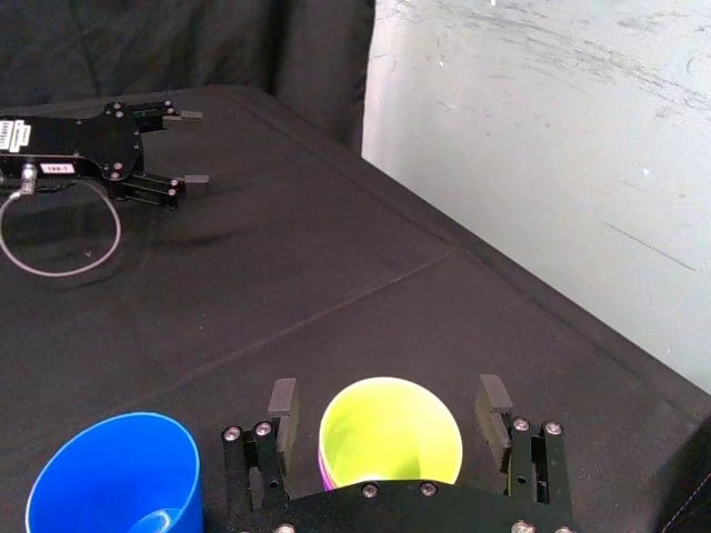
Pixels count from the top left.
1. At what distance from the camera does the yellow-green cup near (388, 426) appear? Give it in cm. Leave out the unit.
24.2
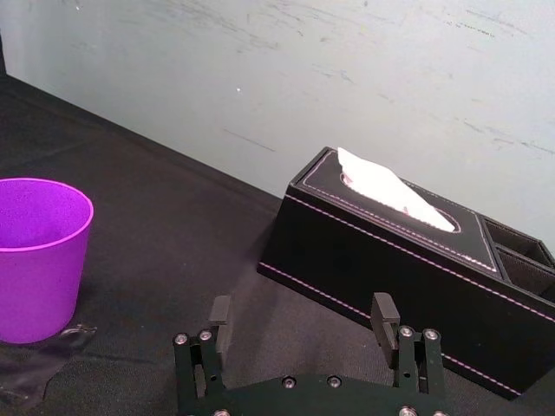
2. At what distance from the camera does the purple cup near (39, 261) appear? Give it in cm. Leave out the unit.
16.0
